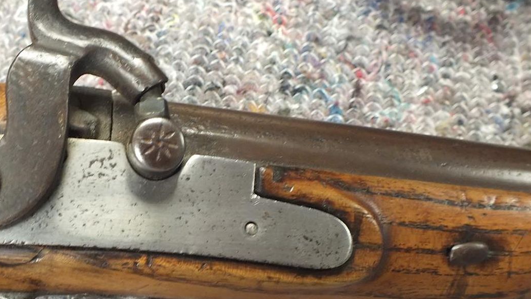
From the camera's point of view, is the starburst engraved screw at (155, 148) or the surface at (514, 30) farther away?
surface at (514, 30)

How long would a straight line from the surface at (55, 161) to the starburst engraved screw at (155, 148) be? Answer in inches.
0.8

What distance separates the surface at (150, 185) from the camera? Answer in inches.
7.4

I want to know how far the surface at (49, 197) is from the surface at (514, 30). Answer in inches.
6.8

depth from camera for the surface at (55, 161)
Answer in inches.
7.2

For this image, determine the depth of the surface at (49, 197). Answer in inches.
7.4

